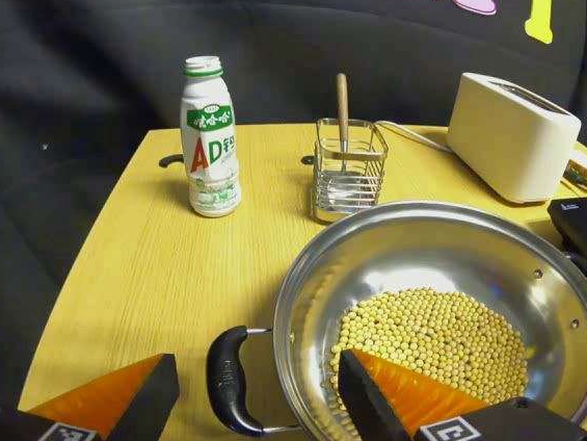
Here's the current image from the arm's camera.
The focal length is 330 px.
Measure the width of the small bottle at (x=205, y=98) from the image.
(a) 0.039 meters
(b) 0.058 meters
(b) 0.058 meters
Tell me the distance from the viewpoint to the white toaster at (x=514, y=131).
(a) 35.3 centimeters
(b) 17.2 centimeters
(a) 35.3 centimeters
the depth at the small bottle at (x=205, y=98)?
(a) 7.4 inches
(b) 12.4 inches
(b) 12.4 inches
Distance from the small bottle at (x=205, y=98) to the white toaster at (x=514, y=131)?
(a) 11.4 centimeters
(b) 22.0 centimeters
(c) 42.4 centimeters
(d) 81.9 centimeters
(c) 42.4 centimeters
